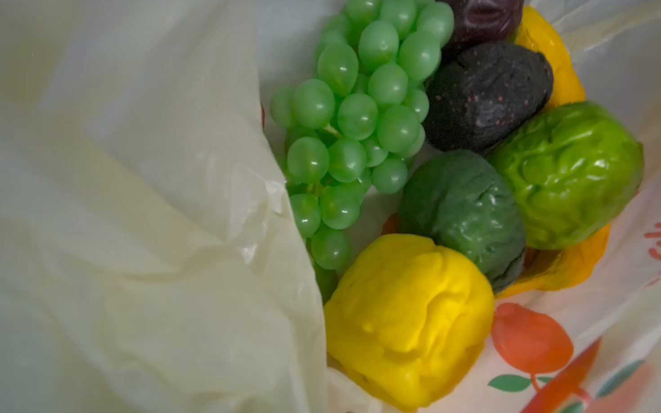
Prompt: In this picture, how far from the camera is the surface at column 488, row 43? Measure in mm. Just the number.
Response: 165

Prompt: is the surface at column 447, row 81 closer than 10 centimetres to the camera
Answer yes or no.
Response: no

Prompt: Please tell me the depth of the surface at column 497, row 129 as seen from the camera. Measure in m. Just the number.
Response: 0.157

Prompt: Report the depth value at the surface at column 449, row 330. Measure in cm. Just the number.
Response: 10.0

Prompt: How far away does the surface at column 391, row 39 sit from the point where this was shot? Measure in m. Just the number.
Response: 0.144

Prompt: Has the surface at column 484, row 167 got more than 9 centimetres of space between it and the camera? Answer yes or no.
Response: yes

